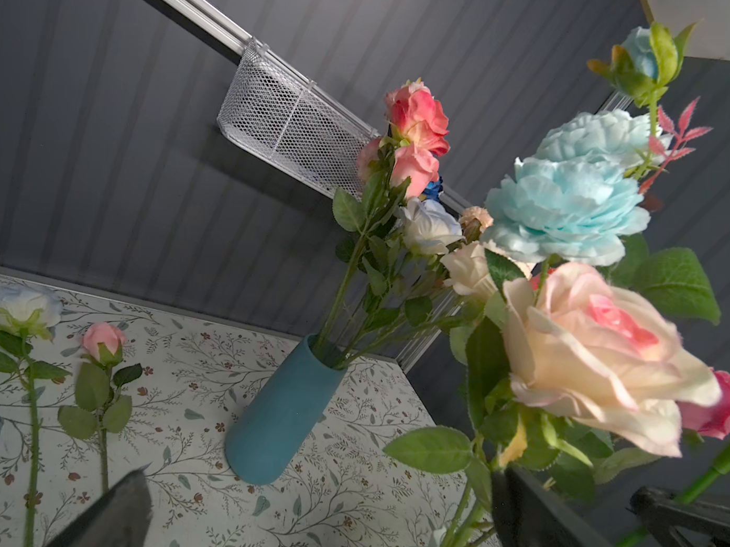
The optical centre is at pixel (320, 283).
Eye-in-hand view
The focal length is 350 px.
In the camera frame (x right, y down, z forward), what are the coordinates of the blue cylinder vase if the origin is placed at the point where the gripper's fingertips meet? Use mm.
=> [-72, 133, 377]
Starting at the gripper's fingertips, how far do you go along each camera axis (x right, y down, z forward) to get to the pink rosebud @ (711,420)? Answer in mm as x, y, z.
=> [292, 42, 169]
